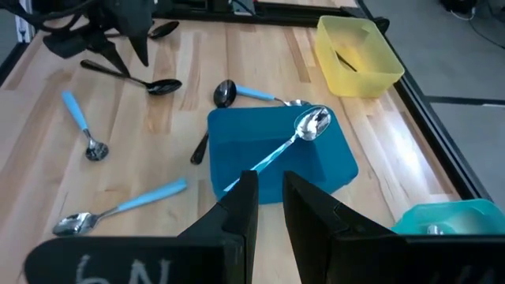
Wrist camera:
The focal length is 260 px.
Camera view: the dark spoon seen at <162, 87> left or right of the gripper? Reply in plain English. To center on the dark spoon seen at <162, 87>, the arm must translate left.
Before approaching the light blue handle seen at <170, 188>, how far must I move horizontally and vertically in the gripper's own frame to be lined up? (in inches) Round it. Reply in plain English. To line the gripper up with the light blue handle seen at <170, 188> in its own frame, it should move 5 in to the left and 5 in down.
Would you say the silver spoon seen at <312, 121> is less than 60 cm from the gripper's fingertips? yes
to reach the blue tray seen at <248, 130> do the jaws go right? no
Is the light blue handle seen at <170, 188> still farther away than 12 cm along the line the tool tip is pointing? yes
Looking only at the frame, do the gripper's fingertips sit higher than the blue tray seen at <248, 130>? No.
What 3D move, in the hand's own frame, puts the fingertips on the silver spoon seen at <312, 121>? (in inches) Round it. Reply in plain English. The fingertips will meet the silver spoon seen at <312, 121> after a gripper-frame move of 3 in to the right, 2 in down and 10 in forward.
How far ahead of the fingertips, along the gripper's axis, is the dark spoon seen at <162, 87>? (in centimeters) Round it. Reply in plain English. In the gripper's forward direction, the gap from the tips to the dark spoon seen at <162, 87> measures 35 cm.
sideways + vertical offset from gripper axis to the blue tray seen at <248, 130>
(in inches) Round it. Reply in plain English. The in-plane displacement from the gripper axis to the blue tray seen at <248, 130> amounts to 1 in to the left and 3 in down.
